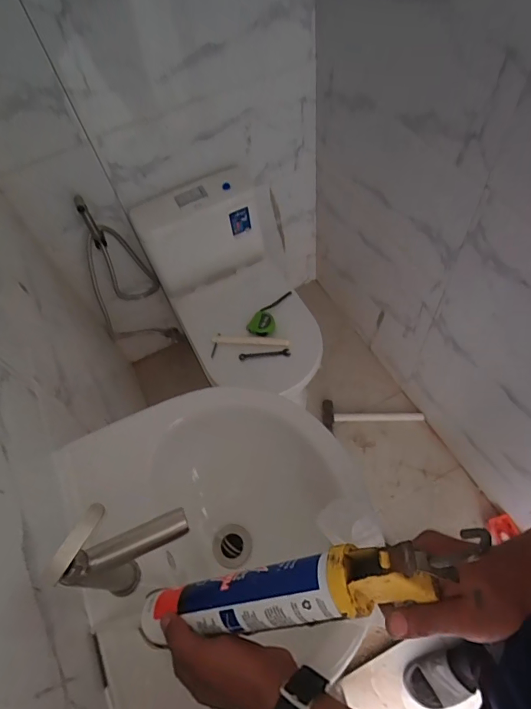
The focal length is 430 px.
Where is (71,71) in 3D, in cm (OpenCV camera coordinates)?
(-45.4, -65.9, 99.7)

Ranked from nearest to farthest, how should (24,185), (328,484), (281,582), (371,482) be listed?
(281,582), (328,484), (24,185), (371,482)

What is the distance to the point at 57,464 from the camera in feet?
1.99

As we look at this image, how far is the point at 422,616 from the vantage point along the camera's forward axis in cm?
34.1

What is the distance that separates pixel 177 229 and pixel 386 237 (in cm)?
63.4

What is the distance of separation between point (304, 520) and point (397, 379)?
112.8 centimetres

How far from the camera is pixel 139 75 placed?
1.25 m

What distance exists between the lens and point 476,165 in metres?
0.84

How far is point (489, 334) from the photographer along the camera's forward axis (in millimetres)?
989

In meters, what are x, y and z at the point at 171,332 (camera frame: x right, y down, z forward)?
(-0.399, -0.092, 1.822)

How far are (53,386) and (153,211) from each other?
66.9 centimetres

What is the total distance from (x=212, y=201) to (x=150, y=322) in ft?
2.03

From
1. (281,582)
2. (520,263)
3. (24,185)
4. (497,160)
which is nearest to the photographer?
(281,582)

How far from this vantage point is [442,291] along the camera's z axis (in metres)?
1.13

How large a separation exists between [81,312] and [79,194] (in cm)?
41.7

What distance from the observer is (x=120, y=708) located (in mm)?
452

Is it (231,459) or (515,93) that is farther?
(515,93)

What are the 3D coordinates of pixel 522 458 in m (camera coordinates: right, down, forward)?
(0.647, 0.262, 1.075)

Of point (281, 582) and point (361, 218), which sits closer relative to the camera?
point (281, 582)

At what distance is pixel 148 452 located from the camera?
24.63 inches

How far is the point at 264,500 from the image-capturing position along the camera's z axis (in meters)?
0.61

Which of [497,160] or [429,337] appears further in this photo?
[429,337]

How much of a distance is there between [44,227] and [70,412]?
716mm
